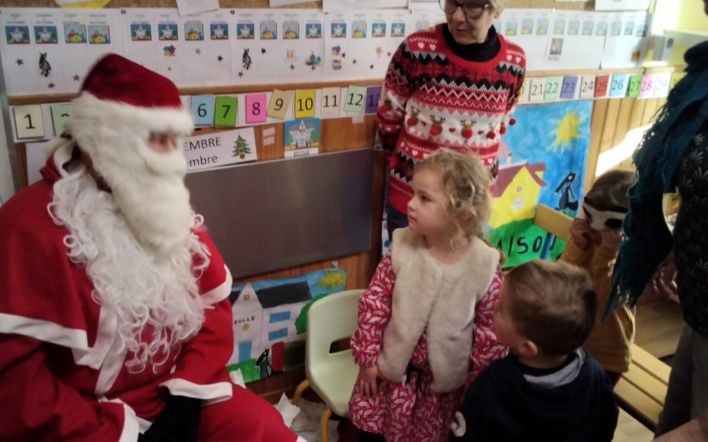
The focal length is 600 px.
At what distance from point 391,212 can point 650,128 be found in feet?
2.70

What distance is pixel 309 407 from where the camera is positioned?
2129mm

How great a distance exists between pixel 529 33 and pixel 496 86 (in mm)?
539

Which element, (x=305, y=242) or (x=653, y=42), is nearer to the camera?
(x=305, y=242)

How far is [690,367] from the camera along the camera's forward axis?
4.27 ft

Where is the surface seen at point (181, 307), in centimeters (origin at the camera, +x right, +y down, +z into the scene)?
(-37, 18, 128)

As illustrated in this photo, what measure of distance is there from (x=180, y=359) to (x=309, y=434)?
0.79 m

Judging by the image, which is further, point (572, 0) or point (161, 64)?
point (572, 0)

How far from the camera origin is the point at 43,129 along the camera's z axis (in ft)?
4.80

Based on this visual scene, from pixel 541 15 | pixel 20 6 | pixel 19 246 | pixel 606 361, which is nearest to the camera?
pixel 19 246

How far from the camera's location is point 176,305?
127 cm

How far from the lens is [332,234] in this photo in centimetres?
197

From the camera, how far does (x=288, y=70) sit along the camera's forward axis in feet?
5.72

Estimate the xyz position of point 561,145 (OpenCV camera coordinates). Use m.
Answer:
(0.82, -0.30, 2.37)

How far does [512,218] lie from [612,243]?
0.70 meters

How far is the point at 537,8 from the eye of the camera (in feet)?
6.92

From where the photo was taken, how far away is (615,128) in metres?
2.50

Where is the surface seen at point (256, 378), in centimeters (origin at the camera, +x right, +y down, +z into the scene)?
(-33, 54, 206)

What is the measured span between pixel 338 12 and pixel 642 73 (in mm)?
1384

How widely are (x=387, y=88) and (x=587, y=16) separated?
3.14ft

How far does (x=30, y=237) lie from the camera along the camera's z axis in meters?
1.11

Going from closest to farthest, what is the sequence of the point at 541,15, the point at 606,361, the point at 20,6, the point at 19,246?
the point at 19,246, the point at 20,6, the point at 606,361, the point at 541,15
